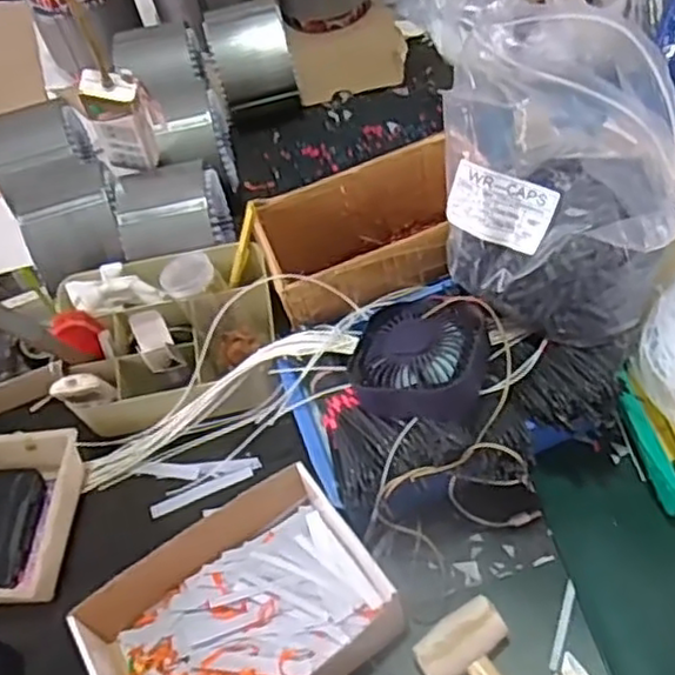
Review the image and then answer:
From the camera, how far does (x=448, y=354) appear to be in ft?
2.240

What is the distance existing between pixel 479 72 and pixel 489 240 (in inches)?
5.98

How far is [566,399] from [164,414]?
45.0cm

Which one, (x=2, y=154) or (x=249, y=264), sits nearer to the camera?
(x=249, y=264)

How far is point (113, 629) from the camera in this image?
0.735 m

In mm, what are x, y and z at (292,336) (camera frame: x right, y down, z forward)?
(-46, -1, 807)

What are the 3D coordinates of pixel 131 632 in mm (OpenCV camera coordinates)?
(-193, 278, 747)

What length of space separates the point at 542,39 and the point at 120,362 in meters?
0.761

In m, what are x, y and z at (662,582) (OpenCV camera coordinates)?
(0.302, 0.228, 0.688)

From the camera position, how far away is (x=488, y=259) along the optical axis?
701 mm

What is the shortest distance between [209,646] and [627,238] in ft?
1.709

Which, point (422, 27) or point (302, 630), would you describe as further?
point (422, 27)

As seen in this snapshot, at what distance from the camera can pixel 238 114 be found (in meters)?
1.211

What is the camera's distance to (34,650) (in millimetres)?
771

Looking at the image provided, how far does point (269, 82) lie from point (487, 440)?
698 millimetres

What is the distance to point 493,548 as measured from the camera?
0.739 m

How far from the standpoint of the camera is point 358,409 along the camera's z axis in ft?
2.400

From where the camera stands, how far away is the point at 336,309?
0.832m

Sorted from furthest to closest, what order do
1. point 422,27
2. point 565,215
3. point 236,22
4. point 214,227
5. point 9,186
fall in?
point 422,27 → point 236,22 → point 9,186 → point 214,227 → point 565,215

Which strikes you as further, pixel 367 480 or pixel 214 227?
pixel 214 227

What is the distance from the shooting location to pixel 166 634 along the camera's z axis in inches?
28.62

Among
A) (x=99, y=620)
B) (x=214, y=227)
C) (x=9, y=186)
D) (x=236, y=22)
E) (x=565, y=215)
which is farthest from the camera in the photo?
(x=236, y=22)

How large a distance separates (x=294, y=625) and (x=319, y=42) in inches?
39.03
